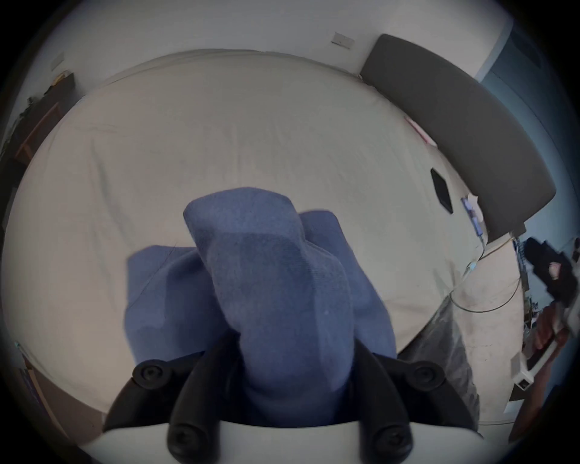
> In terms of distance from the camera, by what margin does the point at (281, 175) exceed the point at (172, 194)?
4.9 cm
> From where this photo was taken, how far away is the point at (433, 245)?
23.8 cm
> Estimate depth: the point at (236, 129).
22.2 cm
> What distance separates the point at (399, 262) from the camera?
19.6 cm
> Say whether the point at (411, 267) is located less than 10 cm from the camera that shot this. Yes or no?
no
